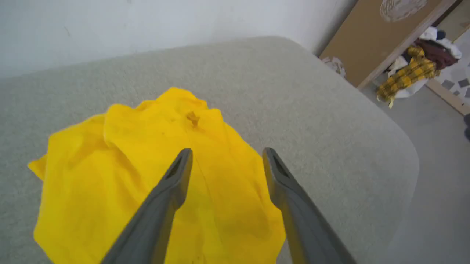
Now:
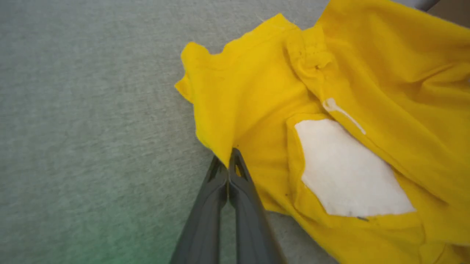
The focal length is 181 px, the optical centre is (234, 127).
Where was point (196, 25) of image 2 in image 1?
[132, 80]
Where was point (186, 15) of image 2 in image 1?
[125, 75]
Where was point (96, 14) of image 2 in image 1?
[65, 84]
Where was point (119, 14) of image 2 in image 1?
[80, 82]
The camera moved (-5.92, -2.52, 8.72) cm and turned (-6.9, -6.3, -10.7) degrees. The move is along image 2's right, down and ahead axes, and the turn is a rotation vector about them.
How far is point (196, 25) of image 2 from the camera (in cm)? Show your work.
In image 1: (132, 80)
Lens distortion: small
Corrected for the turn = (132, 80) rotated by (6.9, 6.3, 10.7) degrees = (165, 43)
Parallax in x = 165 - 196 = -31 px
Pixels from centre = 165 - 234 = -69 px
Depth = (focal length * move right - pixels from centre * move ahead) / parallax = (181 * (-5.92) - (-69) * 8.72) / (-31) = (-1071.52 - (-601.68)) / (-31) = -469.84 / (-31) = 15.2 cm
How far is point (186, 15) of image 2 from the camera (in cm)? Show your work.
In image 1: (125, 75)
Lens distortion: small
Corrected for the turn = (125, 75) rotated by (6.9, 6.3, 10.7) degrees = (159, 36)
Parallax in x = 159 - 186 = -27 px
Pixels from centre = 159 - 234 = -75 px
Depth = (focal length * move right - pixels from centre * move ahead) / parallax = (181 * (-5.92) - (-75) * 8.72) / (-27) = (-1071.52 - (-654)) / (-27) = -417.52 / (-27) = 15.5 cm
